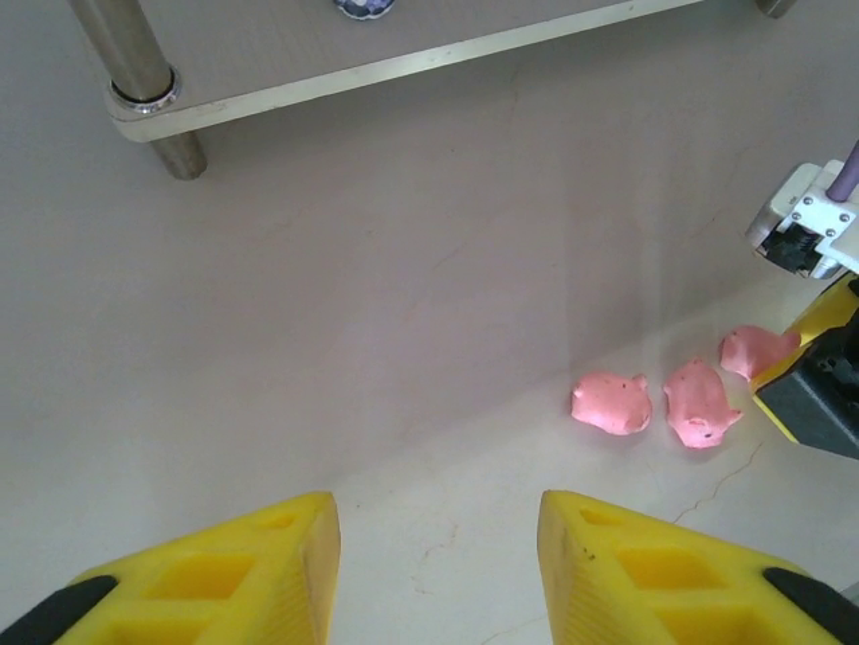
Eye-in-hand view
If I put my fingers on the left side of the pink pig toy located at (610, 402), from the camera's view, are they between the pink pig toy located at (610, 402) and the silver leg located at (117, 27)?
=> yes
Between the claim that the pink pig toy located at (610, 402) is further left than the silver leg located at (117, 27) and the claim that the silver leg located at (117, 27) is further left than the pink pig toy located at (610, 402), which is correct, the first claim or the second claim?
=> the second claim
If y coordinates were measured upward from the bottom edge of the photo, which of the silver leg located at (117, 27) or the pink pig toy located at (610, 402) would have the smaller y?
=> the pink pig toy
